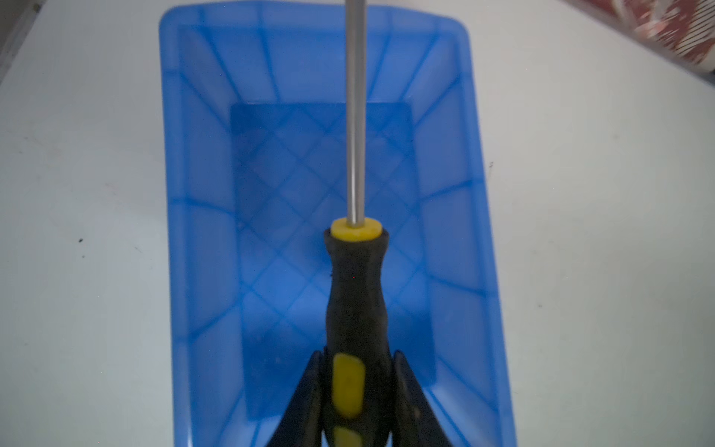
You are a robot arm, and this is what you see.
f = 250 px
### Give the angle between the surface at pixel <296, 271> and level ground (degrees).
1

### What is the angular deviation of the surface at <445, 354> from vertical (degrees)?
2

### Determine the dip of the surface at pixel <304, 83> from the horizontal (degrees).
86

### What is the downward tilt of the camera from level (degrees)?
81

